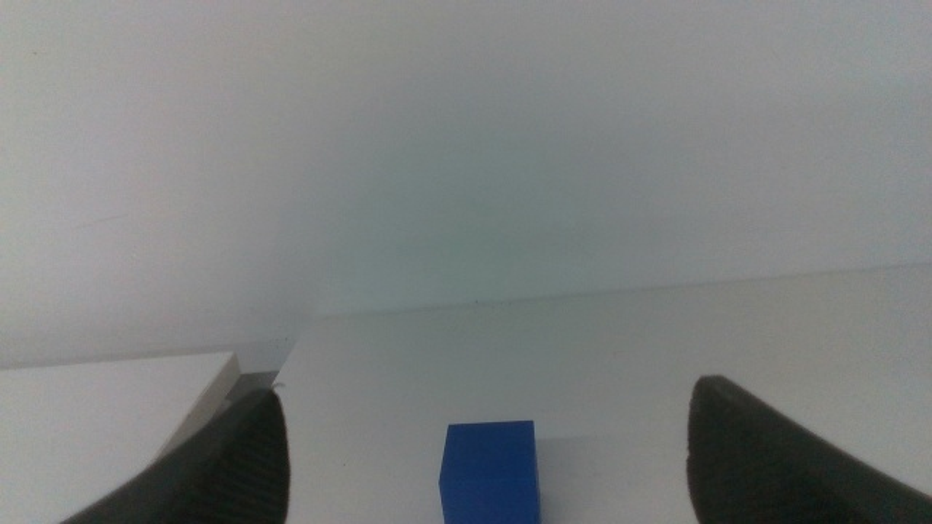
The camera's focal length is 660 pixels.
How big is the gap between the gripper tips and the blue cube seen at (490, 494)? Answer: roughly 23.7 centimeters
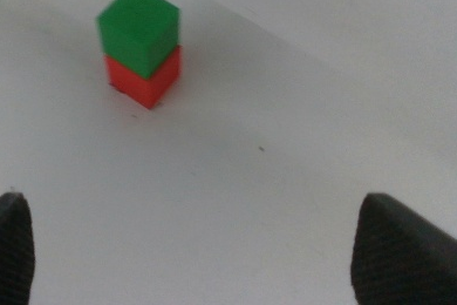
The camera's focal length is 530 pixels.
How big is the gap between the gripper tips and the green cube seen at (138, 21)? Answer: roughly 32.3 centimeters
